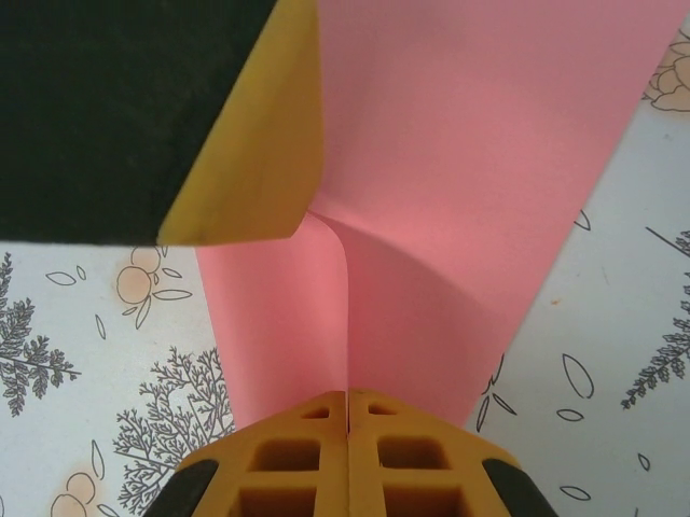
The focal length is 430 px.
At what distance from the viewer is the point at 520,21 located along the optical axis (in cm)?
9.8

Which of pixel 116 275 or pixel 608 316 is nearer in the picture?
pixel 608 316

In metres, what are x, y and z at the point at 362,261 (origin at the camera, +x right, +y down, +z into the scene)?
(0.004, 0.001, 0.098)

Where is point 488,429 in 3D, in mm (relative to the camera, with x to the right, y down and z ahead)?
(31, 37, 91)

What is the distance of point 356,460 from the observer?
2.50 inches

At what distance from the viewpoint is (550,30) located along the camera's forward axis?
96 millimetres

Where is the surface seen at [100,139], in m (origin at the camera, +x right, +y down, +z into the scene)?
(-0.023, -0.011, 0.039)

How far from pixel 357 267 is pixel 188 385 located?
51 millimetres

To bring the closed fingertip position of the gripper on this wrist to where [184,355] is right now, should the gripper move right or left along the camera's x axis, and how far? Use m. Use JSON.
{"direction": "left", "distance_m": 0.040}

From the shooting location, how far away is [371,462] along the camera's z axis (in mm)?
63

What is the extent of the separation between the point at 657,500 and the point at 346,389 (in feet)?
0.215

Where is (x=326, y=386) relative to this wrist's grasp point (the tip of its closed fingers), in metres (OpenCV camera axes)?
(-0.005, -0.005, 0.003)

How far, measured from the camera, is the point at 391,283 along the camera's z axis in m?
0.097

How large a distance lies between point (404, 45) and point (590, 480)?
0.345 ft

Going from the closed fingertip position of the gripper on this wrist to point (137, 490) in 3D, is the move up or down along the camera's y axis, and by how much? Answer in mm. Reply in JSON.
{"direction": "down", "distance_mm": 23}

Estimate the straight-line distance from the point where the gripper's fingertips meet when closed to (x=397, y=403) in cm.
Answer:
1.5

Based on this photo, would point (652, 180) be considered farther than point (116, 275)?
No

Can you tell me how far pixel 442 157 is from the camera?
9.8cm

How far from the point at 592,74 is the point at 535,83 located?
12mm

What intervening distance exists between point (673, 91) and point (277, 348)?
0.104 m

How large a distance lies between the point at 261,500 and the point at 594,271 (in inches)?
3.09

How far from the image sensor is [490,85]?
9.7 cm

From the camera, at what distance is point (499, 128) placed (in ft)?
0.315

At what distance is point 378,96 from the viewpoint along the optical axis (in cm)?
10.2
